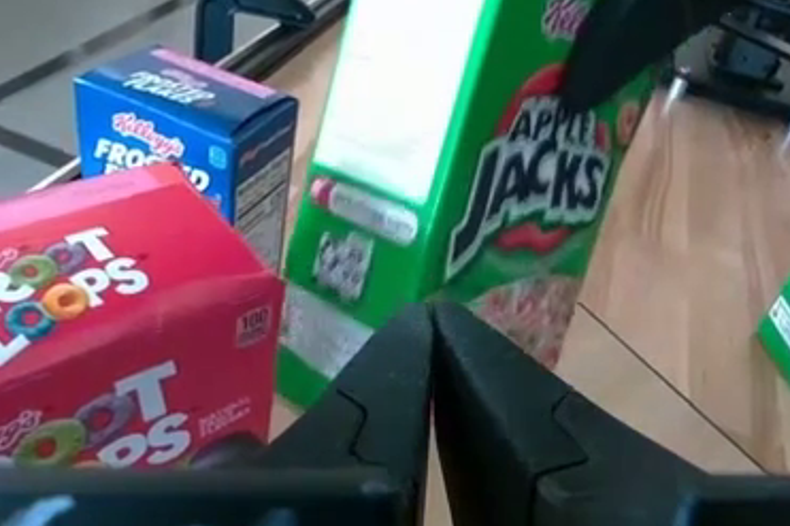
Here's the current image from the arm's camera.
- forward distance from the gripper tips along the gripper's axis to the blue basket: Not in view
